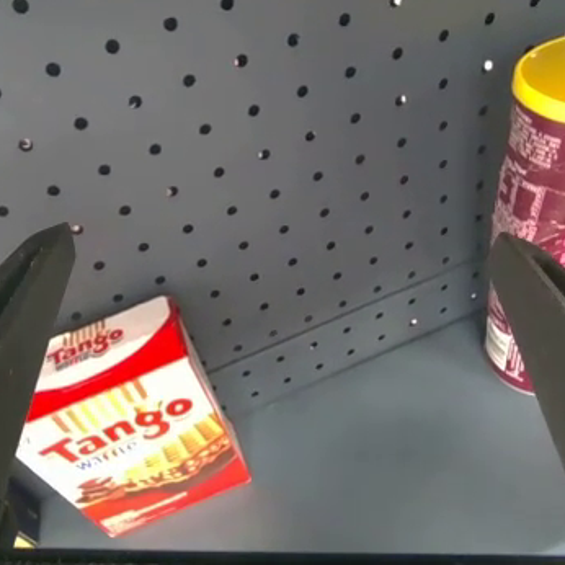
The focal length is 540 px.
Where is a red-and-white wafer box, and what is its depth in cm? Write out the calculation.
Pixel: (128, 436)
Endpoints: (24, 461), (208, 385)
Span in the image = sqrt((208 - 24)**2 + (461 - 385)**2) = 199 px
Real span ~ 10.0 cm
Distance from the camera = focal length * real span / span in the image = 540 * 10.0 / 199 = 27.1 cm
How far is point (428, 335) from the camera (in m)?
0.403
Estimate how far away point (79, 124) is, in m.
0.234
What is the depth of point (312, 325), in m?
0.359
